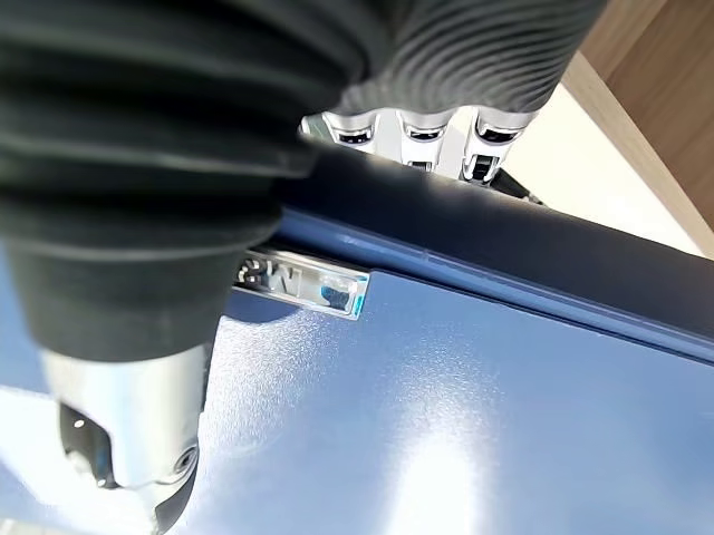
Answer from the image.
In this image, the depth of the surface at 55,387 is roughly 7.6 cm.
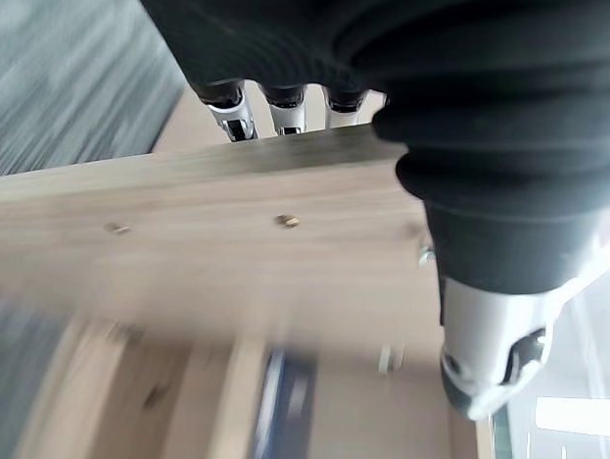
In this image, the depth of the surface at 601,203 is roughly 5.0 cm.
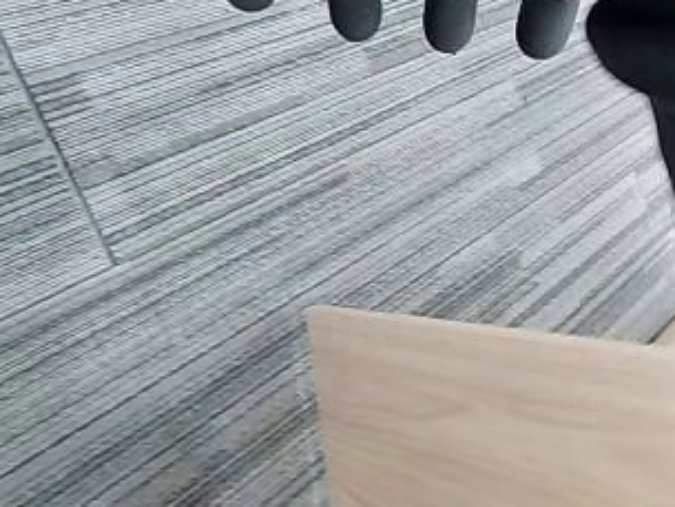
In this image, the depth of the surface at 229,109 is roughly 68.5 cm.
